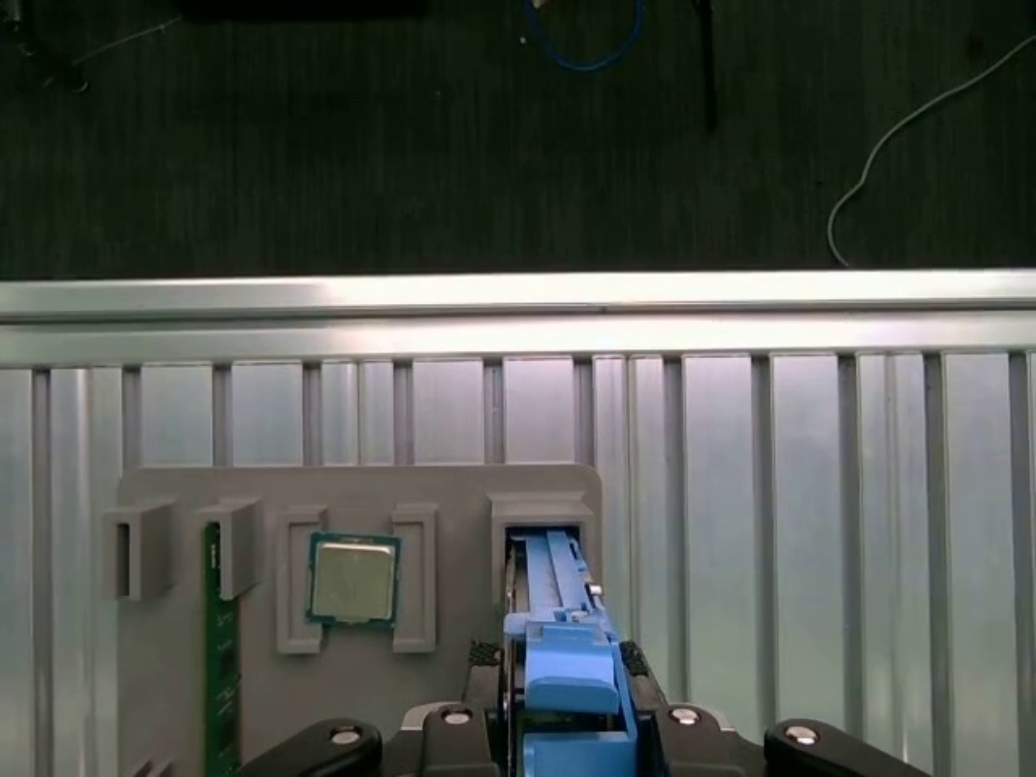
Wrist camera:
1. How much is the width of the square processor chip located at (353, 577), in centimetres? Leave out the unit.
3.5
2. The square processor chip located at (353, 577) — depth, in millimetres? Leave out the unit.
258
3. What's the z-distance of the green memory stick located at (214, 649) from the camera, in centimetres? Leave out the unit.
24.9
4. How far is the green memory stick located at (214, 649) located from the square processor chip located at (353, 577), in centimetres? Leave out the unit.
6.0
